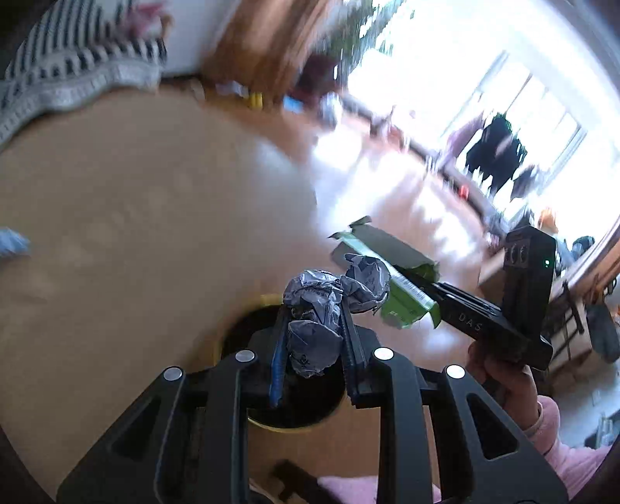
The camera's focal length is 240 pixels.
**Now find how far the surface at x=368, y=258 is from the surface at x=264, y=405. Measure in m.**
0.102 m

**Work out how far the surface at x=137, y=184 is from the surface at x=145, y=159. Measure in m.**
0.053 m

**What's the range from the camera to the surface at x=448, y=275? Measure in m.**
1.458 m

